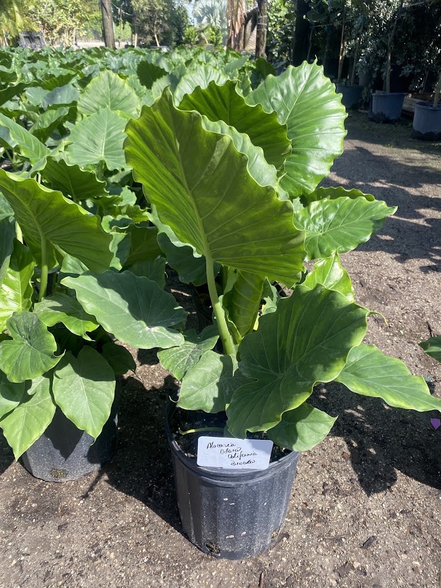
From the camera, how far is the white plant label? A rough figure will do.
=> 1.4 metres
From the camera, how far is the pot rim at [219, 469]? A rough figure will do.
=> 1.4 metres
From the camera, how far is the plant stem at [219, 309]? A rough figure will do.
=> 1.4 metres
From the camera, how far is the black plastic nursery pot at [231, 503]? A rough figure will do.
=> 1.5 metres
From the camera, how far is pixel [332, 453]? A rough figure will do.
=> 2.0 metres
